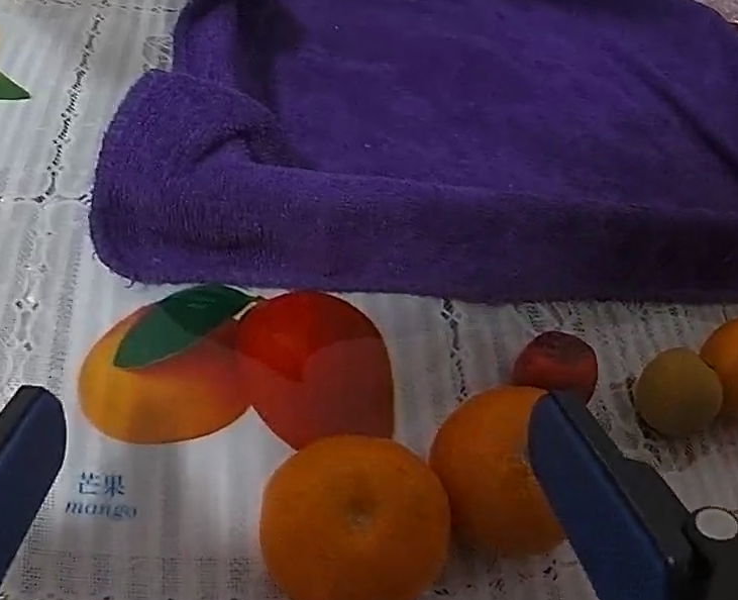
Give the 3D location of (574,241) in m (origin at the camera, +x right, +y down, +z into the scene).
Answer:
(0.062, -0.016, 0.180)

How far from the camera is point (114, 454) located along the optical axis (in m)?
0.14

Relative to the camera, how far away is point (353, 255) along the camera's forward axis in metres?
0.17

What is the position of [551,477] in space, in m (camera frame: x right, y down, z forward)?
(0.033, 0.032, 0.105)

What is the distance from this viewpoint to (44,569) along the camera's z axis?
0.12 m

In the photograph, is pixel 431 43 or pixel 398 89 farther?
pixel 431 43

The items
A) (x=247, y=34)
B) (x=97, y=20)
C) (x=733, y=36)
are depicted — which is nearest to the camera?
(x=247, y=34)

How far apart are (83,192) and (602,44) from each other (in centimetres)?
29.3

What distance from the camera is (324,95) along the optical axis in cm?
22.7

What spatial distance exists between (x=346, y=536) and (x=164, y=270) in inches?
3.41

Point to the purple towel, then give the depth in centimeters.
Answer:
(468, 118), 24.1 centimeters

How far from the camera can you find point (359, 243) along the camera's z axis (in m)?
0.17

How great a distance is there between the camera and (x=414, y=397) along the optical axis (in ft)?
0.56

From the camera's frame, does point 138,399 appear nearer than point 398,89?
Yes

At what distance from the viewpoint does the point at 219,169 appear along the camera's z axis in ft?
0.47

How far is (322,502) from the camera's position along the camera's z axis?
4.62 inches

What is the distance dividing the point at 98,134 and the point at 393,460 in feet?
0.49

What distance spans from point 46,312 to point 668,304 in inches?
8.26
